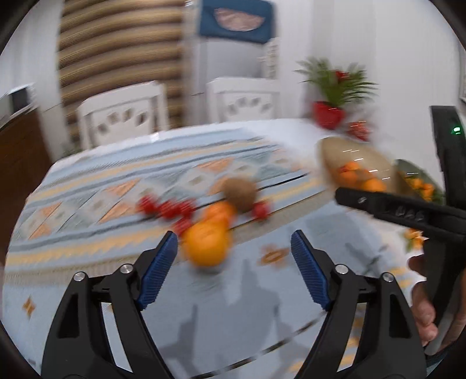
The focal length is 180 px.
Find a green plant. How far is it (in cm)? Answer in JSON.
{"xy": [340, 87], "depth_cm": 57.7}
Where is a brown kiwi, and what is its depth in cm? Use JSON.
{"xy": [240, 191], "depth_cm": 26.1}
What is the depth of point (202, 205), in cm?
29.1
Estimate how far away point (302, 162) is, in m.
0.416
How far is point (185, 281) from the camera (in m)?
0.188
